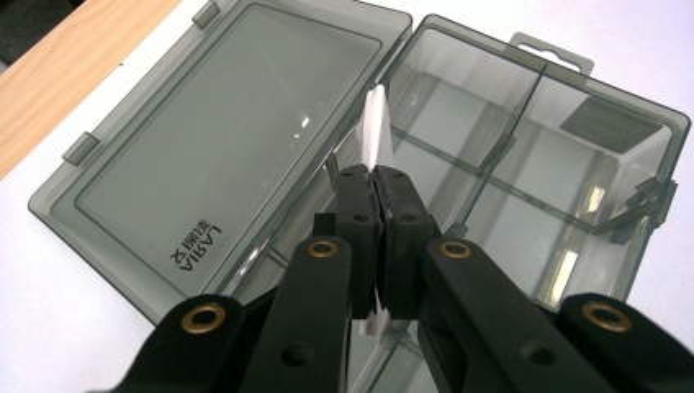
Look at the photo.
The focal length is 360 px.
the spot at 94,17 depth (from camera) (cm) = 28.1
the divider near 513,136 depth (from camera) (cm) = 19.9
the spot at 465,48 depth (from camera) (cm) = 18.4
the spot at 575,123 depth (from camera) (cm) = 18.8
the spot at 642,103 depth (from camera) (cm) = 16.0
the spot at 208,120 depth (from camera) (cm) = 21.2
